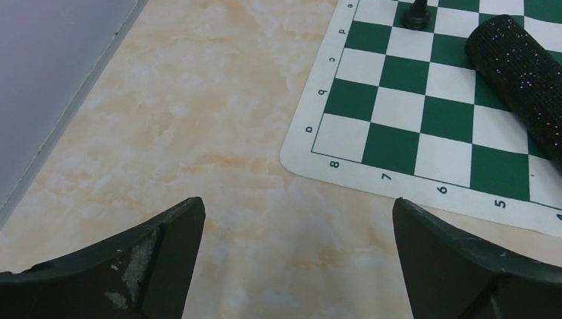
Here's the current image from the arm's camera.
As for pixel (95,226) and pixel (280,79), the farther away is pixel (280,79).
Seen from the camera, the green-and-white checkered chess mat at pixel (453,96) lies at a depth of 0.25 metres.
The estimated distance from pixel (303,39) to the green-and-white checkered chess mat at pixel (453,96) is 0.14 metres.
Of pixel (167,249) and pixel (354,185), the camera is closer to pixel (167,249).
